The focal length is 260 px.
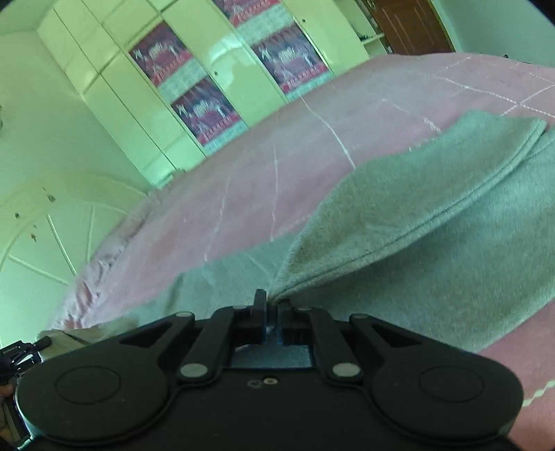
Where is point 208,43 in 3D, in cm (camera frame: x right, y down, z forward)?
(-46.2, -139.7, 143.6)

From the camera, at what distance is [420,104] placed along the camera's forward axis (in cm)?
41.7

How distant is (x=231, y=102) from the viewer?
171.6cm

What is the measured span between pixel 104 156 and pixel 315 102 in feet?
5.437

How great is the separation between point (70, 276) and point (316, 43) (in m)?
2.131

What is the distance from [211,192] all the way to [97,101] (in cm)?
183.0

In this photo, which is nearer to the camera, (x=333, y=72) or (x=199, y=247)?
(x=199, y=247)

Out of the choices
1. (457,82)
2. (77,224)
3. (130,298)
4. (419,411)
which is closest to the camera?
(419,411)

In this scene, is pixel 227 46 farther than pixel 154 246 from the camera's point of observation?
Yes

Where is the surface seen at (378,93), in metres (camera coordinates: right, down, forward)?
(0.290, -0.401, 0.596)

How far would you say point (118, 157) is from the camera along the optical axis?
5.903 ft

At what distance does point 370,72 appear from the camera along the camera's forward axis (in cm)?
84.4

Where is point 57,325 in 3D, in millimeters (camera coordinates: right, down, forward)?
(-829, 331, 697)

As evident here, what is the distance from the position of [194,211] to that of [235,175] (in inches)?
6.37

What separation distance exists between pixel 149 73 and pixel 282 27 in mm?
1041

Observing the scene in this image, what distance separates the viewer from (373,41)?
1.651m

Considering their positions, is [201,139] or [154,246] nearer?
[154,246]

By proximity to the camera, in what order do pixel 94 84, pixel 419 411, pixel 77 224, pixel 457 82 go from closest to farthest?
pixel 419 411, pixel 457 82, pixel 77 224, pixel 94 84

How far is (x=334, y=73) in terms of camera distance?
1590 millimetres

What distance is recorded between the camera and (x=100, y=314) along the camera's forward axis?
66.5 cm

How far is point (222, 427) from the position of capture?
0.134 ft

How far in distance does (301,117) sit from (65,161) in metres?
1.542

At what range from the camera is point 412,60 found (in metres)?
0.679
